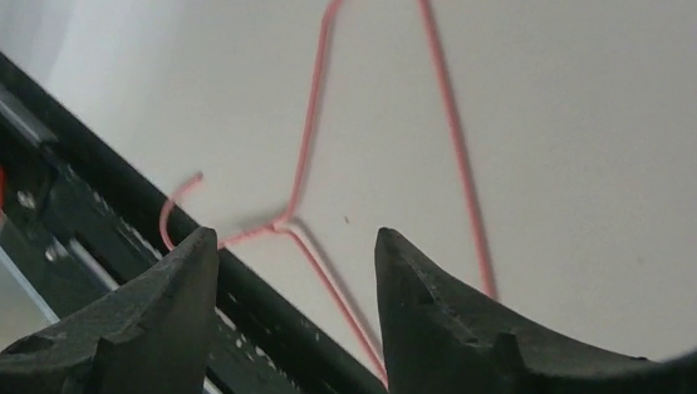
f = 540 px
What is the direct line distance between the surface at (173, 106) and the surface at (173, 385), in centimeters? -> 33.3cm
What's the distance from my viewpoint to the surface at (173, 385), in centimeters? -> 9.4cm
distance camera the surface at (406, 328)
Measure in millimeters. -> 108mm
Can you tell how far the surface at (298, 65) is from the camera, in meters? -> 0.345m
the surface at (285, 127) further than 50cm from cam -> no
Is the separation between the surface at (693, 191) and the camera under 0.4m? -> yes
